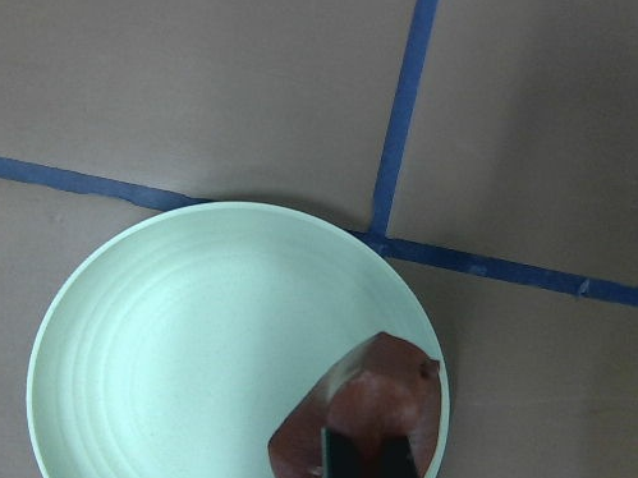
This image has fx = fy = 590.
how far away is the spot at pixel x=281, y=155 from the spot at pixel x=322, y=390
In centimetres, please. Format: JSON Answer: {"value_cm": 15.1}
Depth reading at the spot at pixel x=552, y=215, in centimetres? Format: JSON Answer: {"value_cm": 29.1}
So how far away from us is the spot at pixel x=281, y=155 in this picture, in centimetres? Format: JSON Answer: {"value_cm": 29.0}
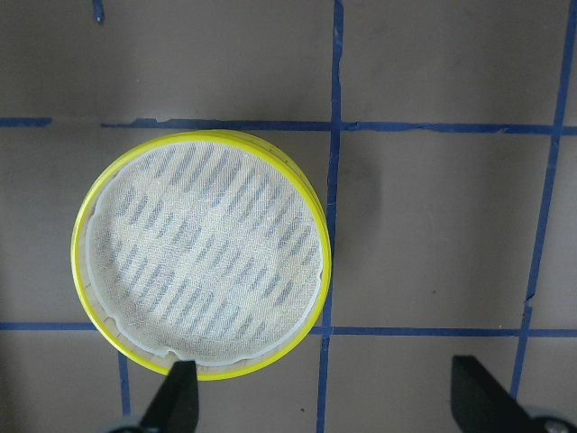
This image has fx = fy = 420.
how far away is the spot at pixel x=203, y=277 from the spot at pixel x=14, y=53
In centimetres, please. Format: JSON Answer: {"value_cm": 30.2}
Depth reading at the spot at pixel x=218, y=92, in centimetres? Format: JSON Answer: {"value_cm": 43.4}
So how far away from us is the spot at pixel x=14, y=53 in this picture, in centimetres? Format: JSON Answer: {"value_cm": 42.5}
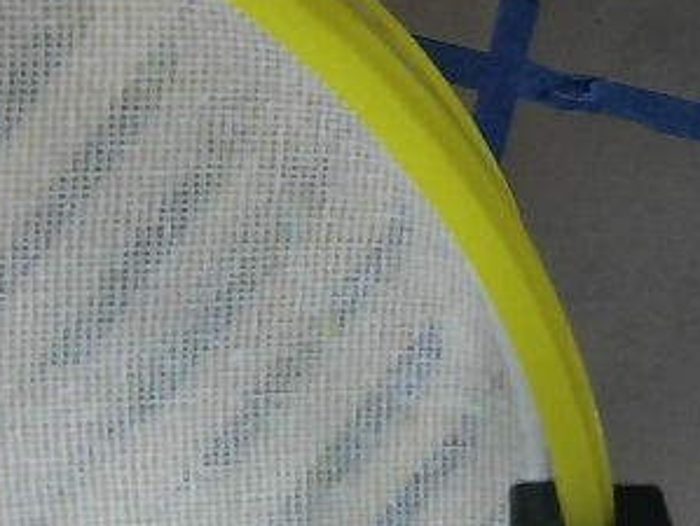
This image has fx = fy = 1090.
how far away is the spot at pixel x=375, y=38 from the spot at pixel x=265, y=157
In centimetres, please. Format: JSON Answer: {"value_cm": 3.9}
Depth reading at the spot at pixel x=431, y=421, in centimetres? Format: JSON Answer: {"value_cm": 17.1}
So how far away from us is the spot at pixel x=265, y=157 in this picture, in centimetres? Format: JSON Answer: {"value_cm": 16.3}
